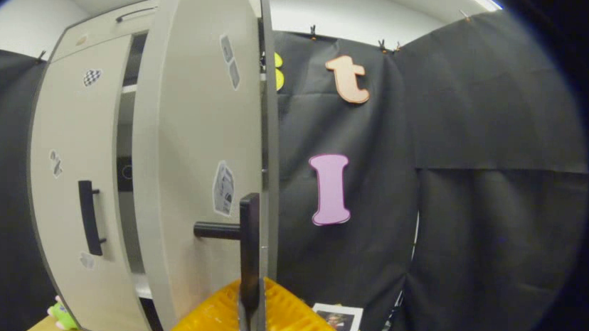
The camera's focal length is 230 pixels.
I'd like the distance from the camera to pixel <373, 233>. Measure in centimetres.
97.3 cm.
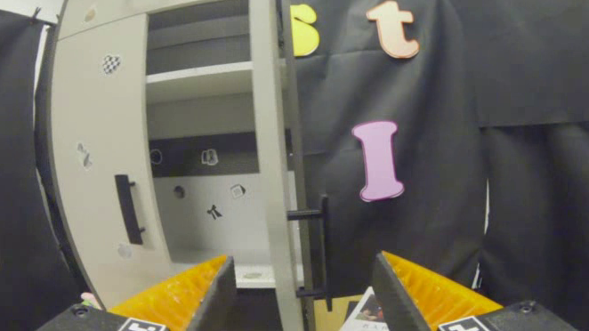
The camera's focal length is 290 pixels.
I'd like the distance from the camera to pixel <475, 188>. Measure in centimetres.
101.0 cm.
